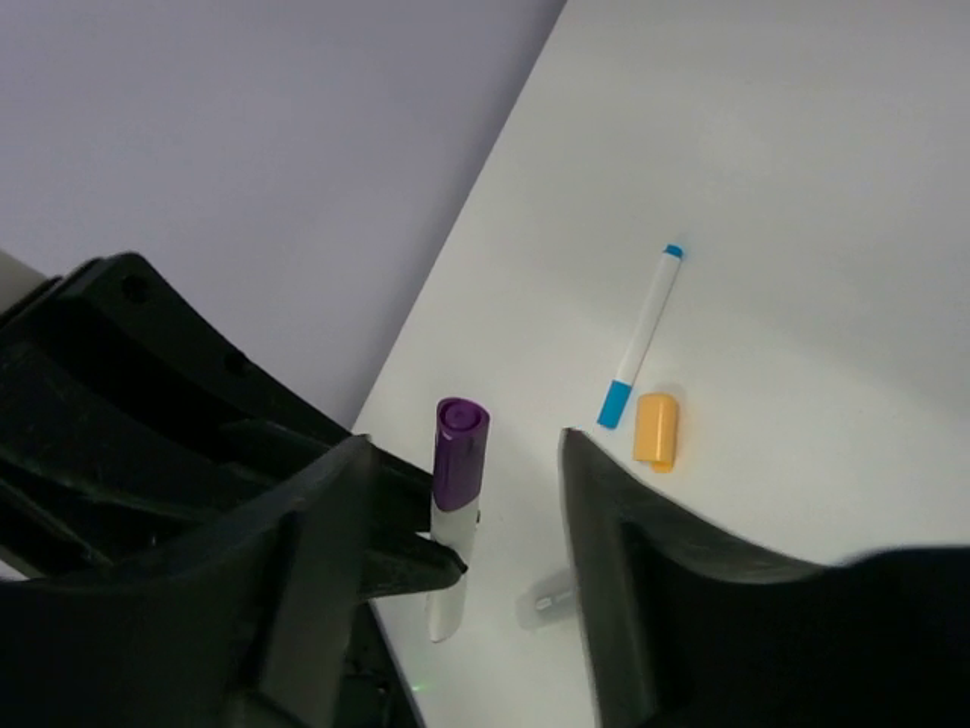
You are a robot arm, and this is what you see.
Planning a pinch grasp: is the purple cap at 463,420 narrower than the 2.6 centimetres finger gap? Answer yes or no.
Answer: yes
